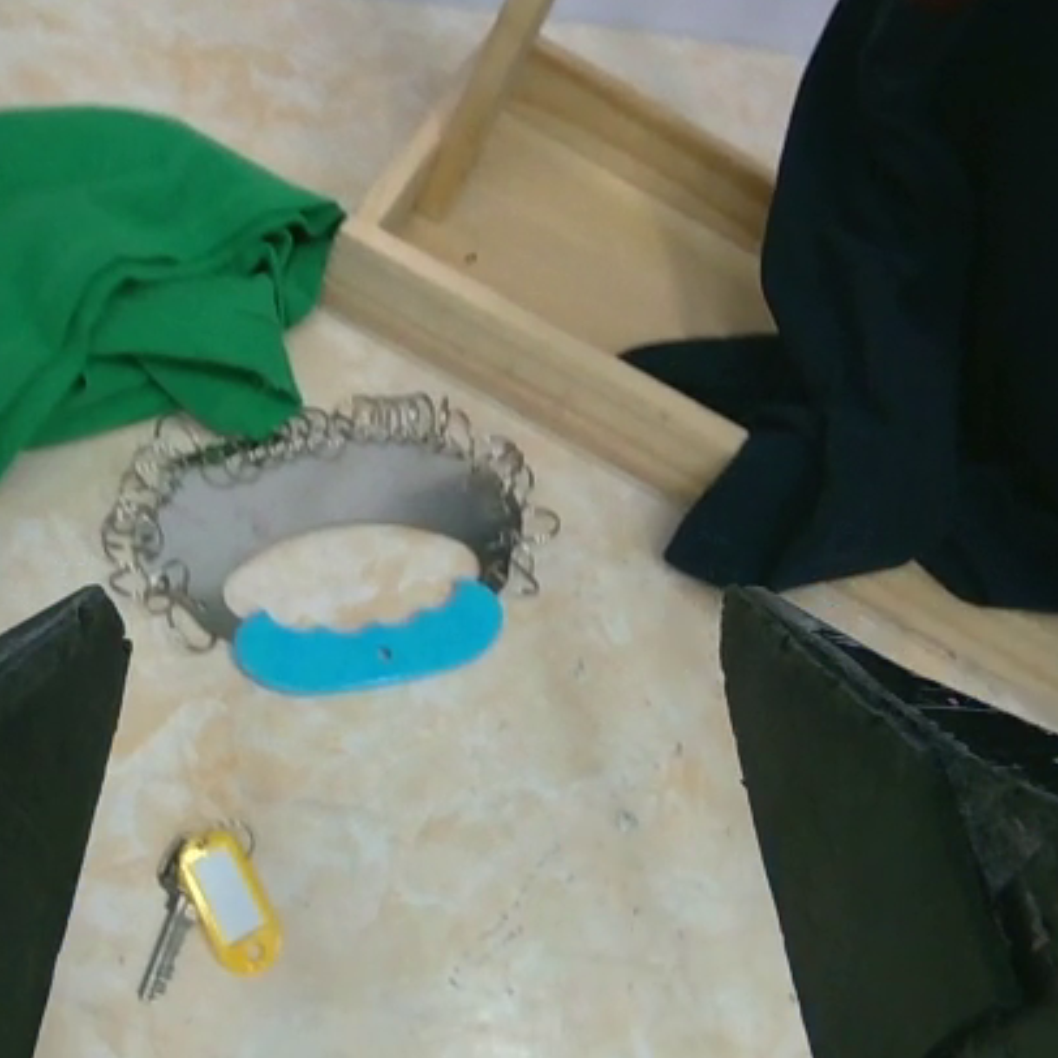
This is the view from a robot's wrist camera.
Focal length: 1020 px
Q1. Is the breadth of the yellow tag at (x=214, y=871) smaller than 5 cm?
A1. Yes

Q2. Actual length of the yellow tag at (x=214, y=871), please. Report lengths in cm.
A2. Approximately 4.8 cm

Q3. In this picture, how far from the camera is the yellow tag at (x=214, y=871)? Report lengths in cm.
A3. Approximately 34.0 cm

